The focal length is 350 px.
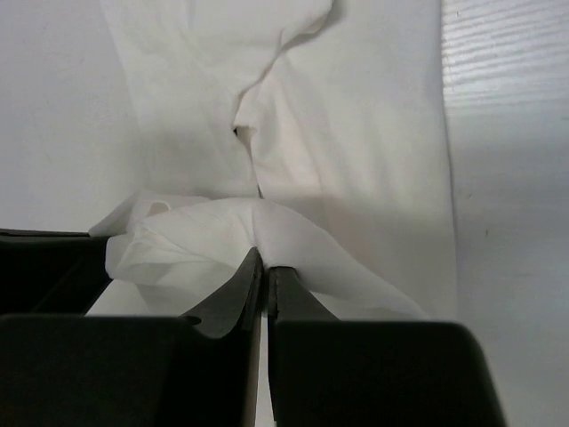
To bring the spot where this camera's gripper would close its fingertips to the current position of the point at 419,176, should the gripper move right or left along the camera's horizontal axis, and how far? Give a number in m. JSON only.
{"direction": "right", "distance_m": 0.086}

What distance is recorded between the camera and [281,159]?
242mm

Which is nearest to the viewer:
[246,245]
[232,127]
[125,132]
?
[246,245]

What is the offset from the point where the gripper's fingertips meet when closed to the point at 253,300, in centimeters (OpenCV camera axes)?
(-0.2, 0.5, -5.7)

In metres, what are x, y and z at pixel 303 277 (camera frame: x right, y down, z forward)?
(0.007, 0.022, 0.131)

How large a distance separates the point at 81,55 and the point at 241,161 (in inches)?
7.19

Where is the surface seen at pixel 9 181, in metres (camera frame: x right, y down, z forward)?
(-0.325, -0.044, 0.405)

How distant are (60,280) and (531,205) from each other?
257 millimetres

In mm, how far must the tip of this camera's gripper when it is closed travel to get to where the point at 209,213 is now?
37

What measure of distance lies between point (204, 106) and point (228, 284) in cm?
19.2

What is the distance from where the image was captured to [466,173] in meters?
0.194

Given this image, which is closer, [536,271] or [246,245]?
[246,245]

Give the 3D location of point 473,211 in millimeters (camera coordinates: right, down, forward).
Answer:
(108, -4, 197)

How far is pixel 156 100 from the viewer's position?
27.7 centimetres

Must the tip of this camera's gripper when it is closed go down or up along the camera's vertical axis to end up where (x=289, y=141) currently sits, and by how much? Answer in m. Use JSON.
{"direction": "up", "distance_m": 0.069}

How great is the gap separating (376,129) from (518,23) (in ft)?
0.271

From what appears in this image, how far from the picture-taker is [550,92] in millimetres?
169

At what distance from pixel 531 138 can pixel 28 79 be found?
42.6 centimetres

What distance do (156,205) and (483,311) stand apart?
0.214 meters

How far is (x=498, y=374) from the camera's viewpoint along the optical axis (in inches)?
8.43

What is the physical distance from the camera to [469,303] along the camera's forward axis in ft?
0.693

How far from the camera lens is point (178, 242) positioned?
0.544ft

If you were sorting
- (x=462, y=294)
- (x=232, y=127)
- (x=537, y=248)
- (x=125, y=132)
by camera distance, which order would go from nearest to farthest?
(x=537, y=248), (x=462, y=294), (x=232, y=127), (x=125, y=132)

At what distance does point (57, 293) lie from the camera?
0.186 m

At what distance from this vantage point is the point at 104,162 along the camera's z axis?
323 millimetres

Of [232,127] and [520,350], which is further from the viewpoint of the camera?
[232,127]

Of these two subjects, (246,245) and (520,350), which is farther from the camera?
(520,350)
